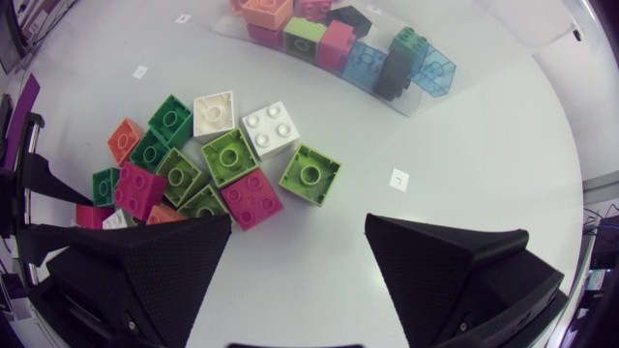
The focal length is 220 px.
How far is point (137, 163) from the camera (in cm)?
13.9
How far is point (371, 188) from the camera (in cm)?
16.4
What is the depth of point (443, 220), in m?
0.161
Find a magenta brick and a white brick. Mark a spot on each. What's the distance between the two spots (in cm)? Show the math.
Magenta brick: at (252, 201), depth ≈ 13.8 cm
White brick: at (269, 127), depth ≈ 15.0 cm
Gap across the image ≈ 5.0 cm
Depth gap = 15.0 − 13.8 = 1.2 cm
Distance = √(gap across the image² + depth gap²) = √(5.0² + 1.2²) = 5.1 cm
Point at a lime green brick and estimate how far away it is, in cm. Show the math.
Pixel: (312, 169)
Opposite edges: (299, 195), (320, 154)
Apparent size = √((320 − 299)² + (195 − 154)²) = 46 px
Real size ≈ 3.1 cm
Distance from the camera = focal length × real size / apparent size = 220 × 3.1 / 46 = 14.8 cm
